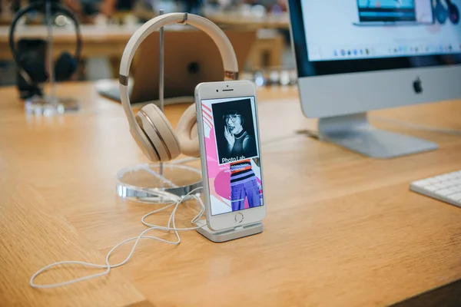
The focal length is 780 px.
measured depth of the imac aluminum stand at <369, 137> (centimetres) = 120.5
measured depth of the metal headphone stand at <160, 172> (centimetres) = 98.0
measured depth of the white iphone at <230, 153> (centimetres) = 80.6
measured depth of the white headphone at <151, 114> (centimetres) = 86.9
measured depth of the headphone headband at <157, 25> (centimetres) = 85.8
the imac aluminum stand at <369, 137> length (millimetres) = 186
